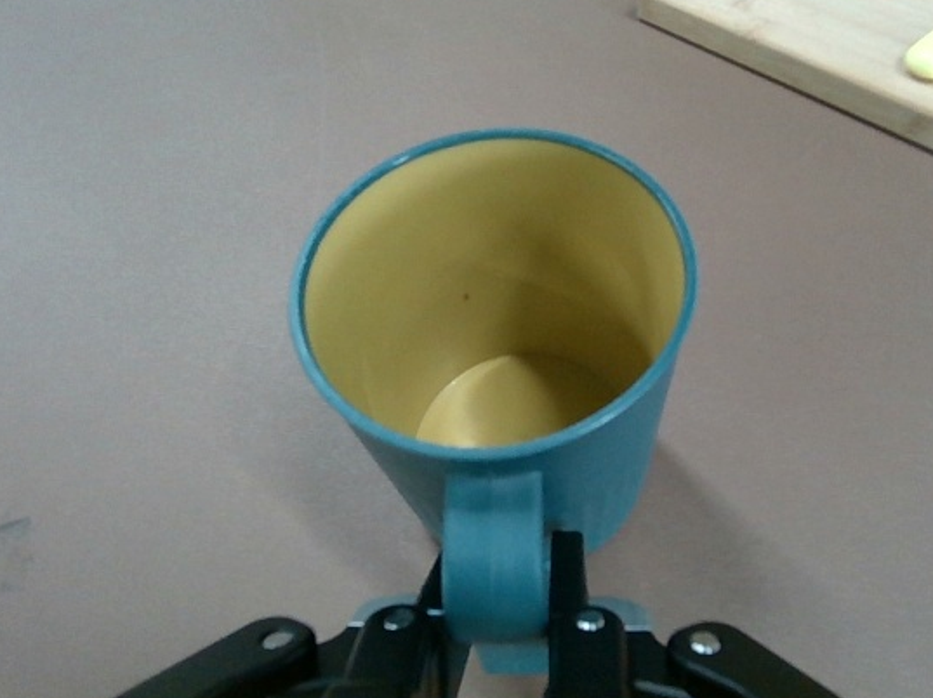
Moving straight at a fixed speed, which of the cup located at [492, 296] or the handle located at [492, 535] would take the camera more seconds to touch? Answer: The cup.
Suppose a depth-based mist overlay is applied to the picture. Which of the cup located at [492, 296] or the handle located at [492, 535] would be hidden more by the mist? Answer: The cup.
